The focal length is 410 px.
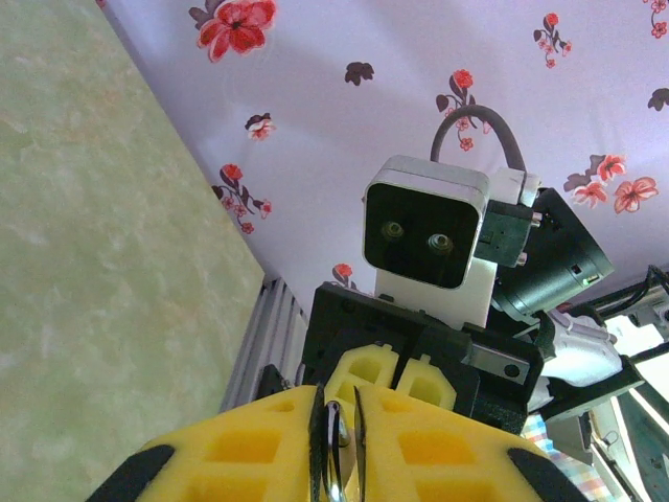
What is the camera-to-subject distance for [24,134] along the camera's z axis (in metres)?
0.309

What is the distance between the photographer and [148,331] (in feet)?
1.140

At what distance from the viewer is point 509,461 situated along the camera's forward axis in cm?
5.7

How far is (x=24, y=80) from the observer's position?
0.333 m

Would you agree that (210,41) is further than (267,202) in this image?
No

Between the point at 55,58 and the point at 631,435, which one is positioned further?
the point at 631,435

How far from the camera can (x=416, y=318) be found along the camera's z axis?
17.3 cm

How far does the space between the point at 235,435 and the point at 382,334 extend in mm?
107

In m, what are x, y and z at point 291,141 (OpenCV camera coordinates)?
(-0.067, -0.167, 0.629)

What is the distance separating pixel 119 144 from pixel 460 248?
1.307ft

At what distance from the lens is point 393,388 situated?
0.149 m

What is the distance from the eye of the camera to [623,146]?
0.639 m

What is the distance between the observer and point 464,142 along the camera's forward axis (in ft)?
2.085

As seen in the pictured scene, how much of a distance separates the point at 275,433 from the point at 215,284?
17.49 inches

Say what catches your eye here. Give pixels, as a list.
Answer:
- shackle (337, 450)

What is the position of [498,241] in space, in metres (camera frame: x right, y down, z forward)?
(0.061, -0.004, 0.152)

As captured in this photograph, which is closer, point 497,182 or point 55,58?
point 497,182

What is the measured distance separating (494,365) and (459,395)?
4.0 cm
